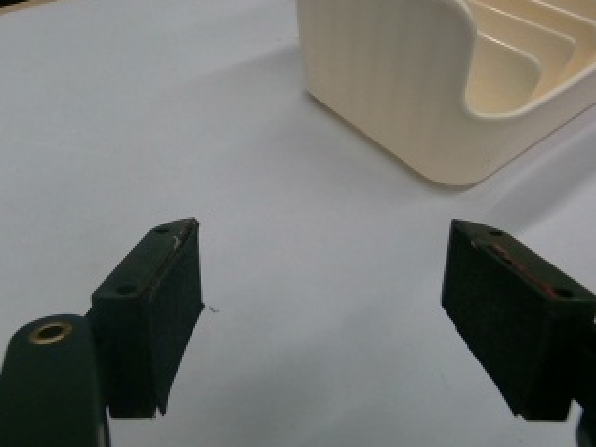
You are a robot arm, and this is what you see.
- In this picture, how far from the camera is the surface at x=487, y=219?
A) 210 mm B) 59 mm C) 111 mm D) 396 mm
- A
- Give me the depth of the surface at x=239, y=211.
A) 81 mm B) 131 mm C) 50 mm D) 211 mm
- D
- Taking depth into account, what's the distance between the surface at x=239, y=211 and the surface at x=360, y=118?
A) 89 mm B) 43 mm C) 182 mm D) 375 mm
- A
